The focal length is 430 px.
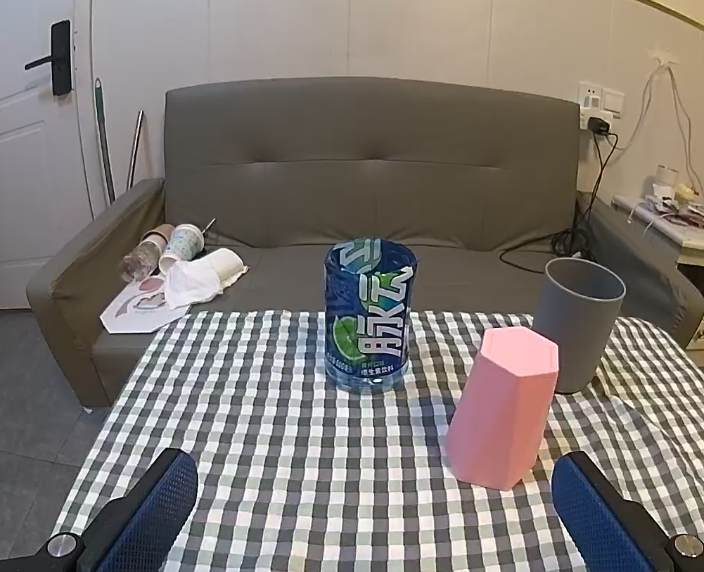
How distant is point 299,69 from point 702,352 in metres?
1.539

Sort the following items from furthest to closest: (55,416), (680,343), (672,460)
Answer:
(55,416)
(680,343)
(672,460)

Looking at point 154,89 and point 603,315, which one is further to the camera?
point 154,89

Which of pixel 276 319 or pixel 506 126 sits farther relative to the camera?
pixel 506 126

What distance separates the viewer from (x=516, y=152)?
107.1 centimetres

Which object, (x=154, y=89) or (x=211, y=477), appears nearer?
(x=211, y=477)

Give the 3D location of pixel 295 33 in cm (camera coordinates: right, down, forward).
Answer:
(-16.0, -70.0, 104.4)

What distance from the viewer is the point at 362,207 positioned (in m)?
1.122

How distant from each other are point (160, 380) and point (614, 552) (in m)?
0.363

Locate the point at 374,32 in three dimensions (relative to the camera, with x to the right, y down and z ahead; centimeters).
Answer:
(5.3, -69.9, 104.4)

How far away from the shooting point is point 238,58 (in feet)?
3.518

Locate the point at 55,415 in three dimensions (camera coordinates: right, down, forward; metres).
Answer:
(-0.828, 0.332, 0.956)

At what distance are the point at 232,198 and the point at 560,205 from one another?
2.948ft

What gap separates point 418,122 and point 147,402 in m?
0.960

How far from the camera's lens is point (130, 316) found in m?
0.831

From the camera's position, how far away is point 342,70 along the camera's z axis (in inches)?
43.10

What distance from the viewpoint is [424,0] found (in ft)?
3.271

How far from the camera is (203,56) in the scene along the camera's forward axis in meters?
1.063

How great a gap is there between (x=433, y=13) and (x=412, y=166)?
459mm

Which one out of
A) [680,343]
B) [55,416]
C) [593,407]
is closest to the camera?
[593,407]

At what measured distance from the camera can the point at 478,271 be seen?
1.018 meters

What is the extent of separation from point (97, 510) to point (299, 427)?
162 millimetres

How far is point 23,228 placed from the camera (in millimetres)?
1278
